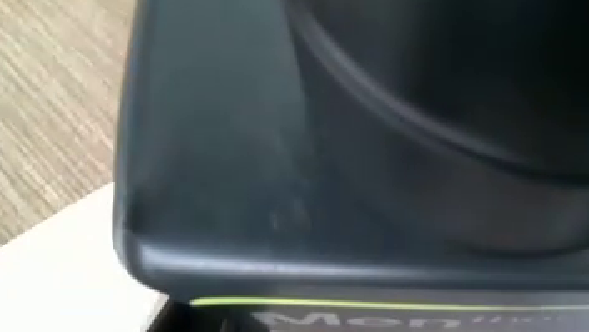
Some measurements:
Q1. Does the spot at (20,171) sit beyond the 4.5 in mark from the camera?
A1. Yes

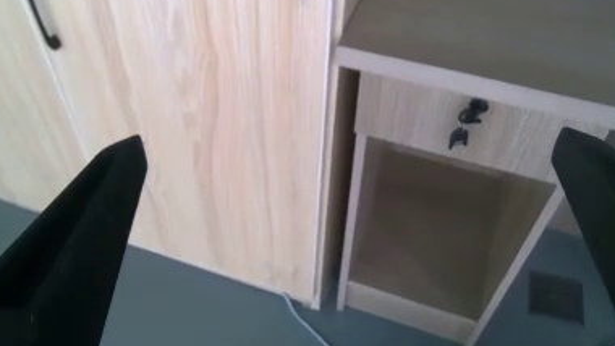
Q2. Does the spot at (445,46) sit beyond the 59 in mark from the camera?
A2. No

